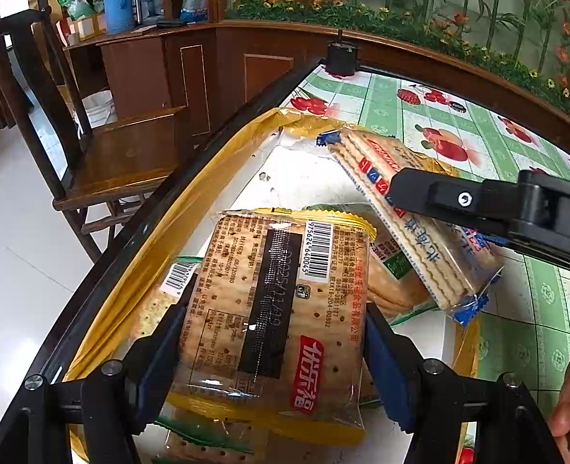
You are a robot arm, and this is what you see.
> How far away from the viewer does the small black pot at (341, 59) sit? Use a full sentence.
The distance from the camera to the small black pot at (341, 59) comes out to 46.3 cm.
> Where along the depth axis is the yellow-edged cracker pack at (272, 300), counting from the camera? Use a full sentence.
Along the camera's viewing axis, the yellow-edged cracker pack at (272, 300) is 10.3 cm out.
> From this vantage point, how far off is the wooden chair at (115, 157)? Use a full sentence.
The camera depth at the wooden chair at (115, 157) is 74.0 cm.
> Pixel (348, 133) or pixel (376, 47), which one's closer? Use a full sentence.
In the comparison between pixel (376, 47) and pixel (348, 133), the closer to the camera is pixel (348, 133).
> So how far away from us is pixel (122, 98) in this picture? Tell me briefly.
Measured from the camera, pixel (122, 98) is 125.0 cm away.
